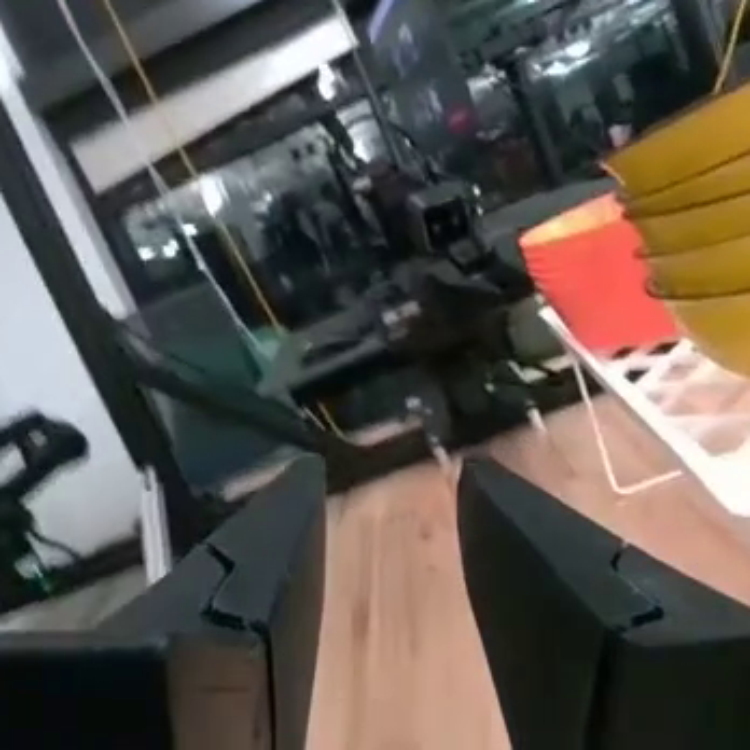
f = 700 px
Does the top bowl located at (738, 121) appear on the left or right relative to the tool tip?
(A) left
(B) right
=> B
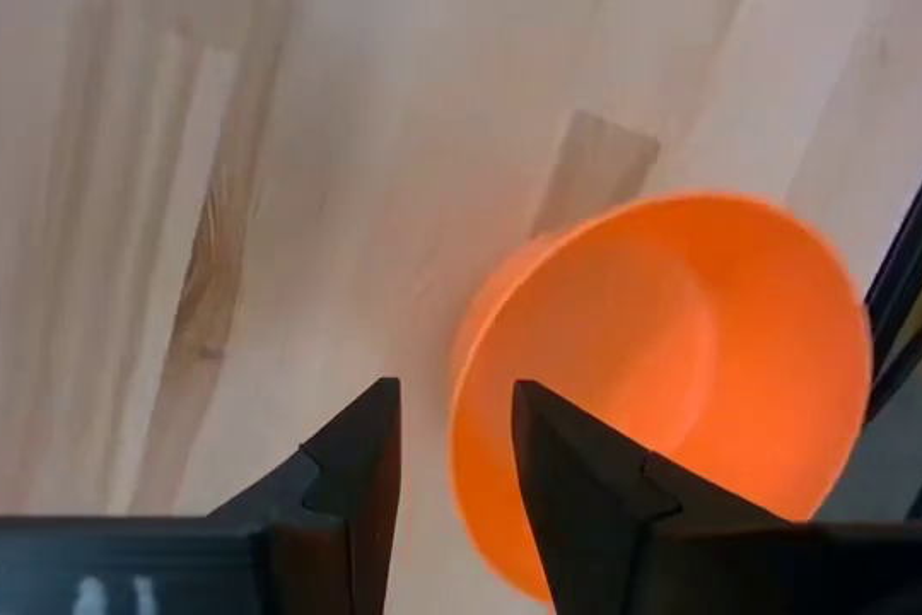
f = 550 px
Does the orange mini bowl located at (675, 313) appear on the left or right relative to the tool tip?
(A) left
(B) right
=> B
